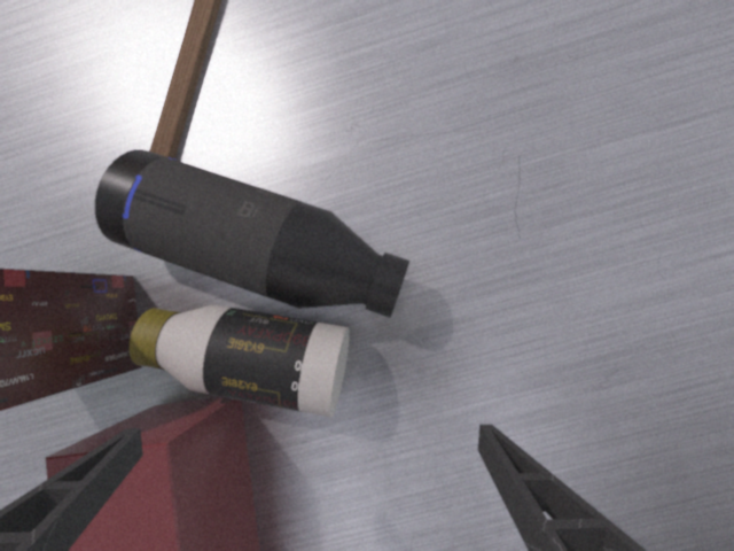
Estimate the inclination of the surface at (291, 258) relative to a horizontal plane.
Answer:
7°.
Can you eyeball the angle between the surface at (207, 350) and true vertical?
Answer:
81°.
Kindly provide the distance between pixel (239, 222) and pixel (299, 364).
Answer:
6.9 centimeters.
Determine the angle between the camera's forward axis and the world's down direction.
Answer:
5°.
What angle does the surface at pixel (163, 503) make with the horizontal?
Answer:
0°.
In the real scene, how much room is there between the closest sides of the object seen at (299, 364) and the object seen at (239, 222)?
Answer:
0.6 centimeters.
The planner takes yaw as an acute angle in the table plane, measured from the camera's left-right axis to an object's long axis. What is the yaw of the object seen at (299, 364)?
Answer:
9°.
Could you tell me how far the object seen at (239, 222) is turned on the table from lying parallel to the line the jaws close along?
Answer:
19°.
